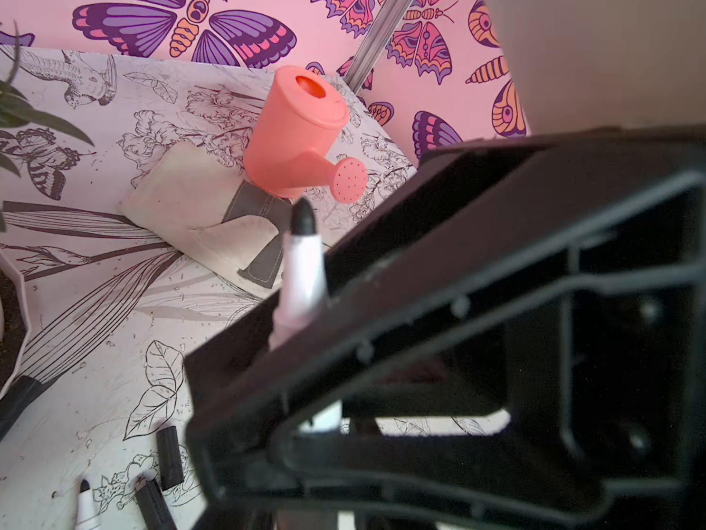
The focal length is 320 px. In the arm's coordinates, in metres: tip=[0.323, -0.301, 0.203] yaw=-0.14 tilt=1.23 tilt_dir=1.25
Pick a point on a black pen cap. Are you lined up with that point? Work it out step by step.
Black pen cap: at (153, 505)
Going straight down, the gripper lands at: (187, 494)
Offset right in the image ≈ -0.021 m
Offset up in the image ≈ -0.006 m
Image right, in the arm's axes = (cos(yaw), sin(yaw)) = (cos(-0.14), sin(-0.14)) = (0.990, -0.140)
Image up, in the arm's axes = (-sin(yaw), cos(yaw)) = (0.140, 0.990)
Move = offset right · image right + offset up · image up = -0.021 · (0.990, -0.140) + (-0.006) · (0.140, 0.990) = (-0.022, -0.003) m
Target = tip + move = (0.323, -0.301) + (-0.022, -0.003) = (0.301, -0.304) m
Distance to move = √((-0.022)² + (-0.003)²) = 0.022 m
Lined up (within 0.02 m)? 0.022 ≥ 0.02, so no
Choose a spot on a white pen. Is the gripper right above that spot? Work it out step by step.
White pen: at (86, 499)
Going straight down, the gripper lands at: (187, 494)
Offset right in the image ≈ -0.059 m
Offset up in the image ≈ -0.004 m
Image right, in the arm's axes = (cos(yaw), sin(yaw)) = (cos(-0.14), sin(-0.14)) = (0.990, -0.140)
Image up, in the arm's axes = (-sin(yaw), cos(yaw)) = (0.140, 0.990)
Move = offset right · image right + offset up · image up = -0.059 · (0.990, -0.140) + (-0.004) · (0.140, 0.990) = (-0.059, 0.004) m
Target = tip + move = (0.323, -0.301) + (-0.059, 0.004) = (0.264, -0.297) m
Distance to move = √((-0.059)² + 0.004²) = 0.059 m
Lined up (within 0.02 m)? 0.059 ≥ 0.02, so no
